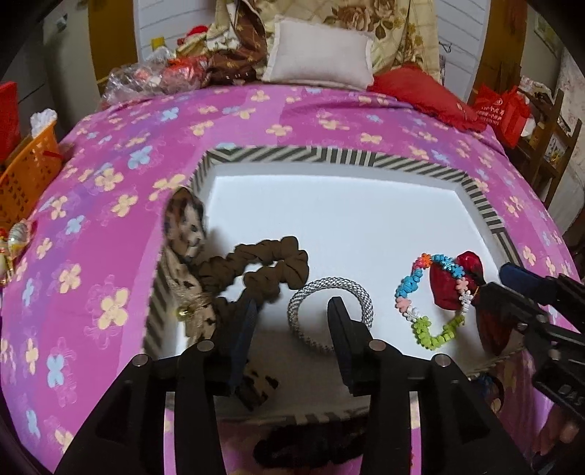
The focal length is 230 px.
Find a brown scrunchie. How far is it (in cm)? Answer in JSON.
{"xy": [216, 274], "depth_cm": 14.1}
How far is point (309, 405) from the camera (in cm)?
11.3
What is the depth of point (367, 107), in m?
0.416
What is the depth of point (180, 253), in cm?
11.7
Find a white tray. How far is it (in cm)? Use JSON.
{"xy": [362, 221], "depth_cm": 20.3}
